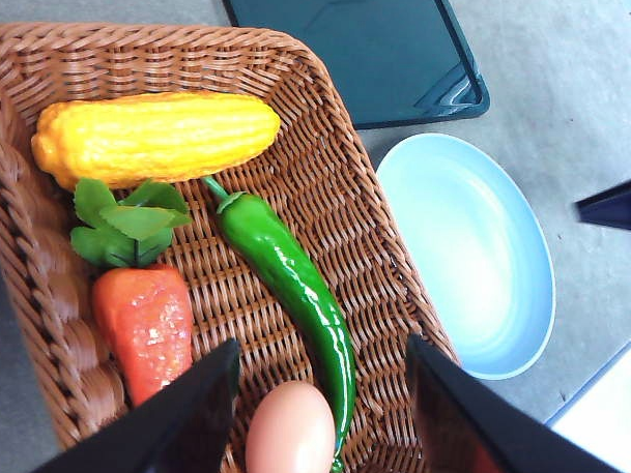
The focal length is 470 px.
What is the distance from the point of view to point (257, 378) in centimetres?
27.4

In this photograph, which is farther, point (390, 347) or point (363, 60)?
point (363, 60)

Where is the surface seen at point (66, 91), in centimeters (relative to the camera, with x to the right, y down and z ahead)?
(-12.5, -7.3, 24.2)

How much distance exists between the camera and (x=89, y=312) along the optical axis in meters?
0.215

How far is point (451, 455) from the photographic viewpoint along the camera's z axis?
0.091 metres

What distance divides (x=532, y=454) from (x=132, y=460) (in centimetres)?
6.1

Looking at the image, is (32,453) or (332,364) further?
(332,364)

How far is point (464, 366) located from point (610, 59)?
624mm

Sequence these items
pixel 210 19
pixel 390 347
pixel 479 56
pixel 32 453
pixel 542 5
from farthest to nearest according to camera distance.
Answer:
pixel 542 5 → pixel 479 56 → pixel 210 19 → pixel 390 347 → pixel 32 453

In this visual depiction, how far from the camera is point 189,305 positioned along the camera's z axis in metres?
0.234

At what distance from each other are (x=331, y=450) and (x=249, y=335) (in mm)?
79

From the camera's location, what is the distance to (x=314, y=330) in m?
0.276

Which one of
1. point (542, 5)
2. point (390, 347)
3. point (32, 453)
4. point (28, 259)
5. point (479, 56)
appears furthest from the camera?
point (542, 5)

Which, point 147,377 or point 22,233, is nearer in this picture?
point 22,233

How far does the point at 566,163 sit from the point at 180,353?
0.497 metres

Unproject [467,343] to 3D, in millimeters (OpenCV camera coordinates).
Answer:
(121, 85, 371)

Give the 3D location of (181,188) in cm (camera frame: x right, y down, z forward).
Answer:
(-7.9, -2.8, 28.3)

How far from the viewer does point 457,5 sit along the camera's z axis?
0.535 metres

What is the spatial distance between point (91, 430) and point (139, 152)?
12.2 centimetres

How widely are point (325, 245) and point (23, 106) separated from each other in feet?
0.580

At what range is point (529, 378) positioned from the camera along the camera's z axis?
1.290 ft

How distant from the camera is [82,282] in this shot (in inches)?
8.64

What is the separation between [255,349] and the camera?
27.8cm
